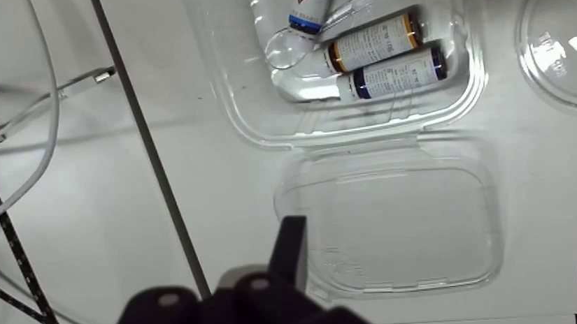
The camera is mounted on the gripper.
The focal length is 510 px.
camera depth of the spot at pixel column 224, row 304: 12 centimeters
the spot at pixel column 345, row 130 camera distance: 41 centimeters
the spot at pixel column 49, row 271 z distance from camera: 58 centimeters
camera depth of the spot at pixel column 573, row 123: 35 centimeters
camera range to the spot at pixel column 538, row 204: 38 centimeters
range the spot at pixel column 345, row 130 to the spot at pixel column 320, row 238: 11 centimeters
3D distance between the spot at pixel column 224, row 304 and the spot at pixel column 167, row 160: 37 centimeters
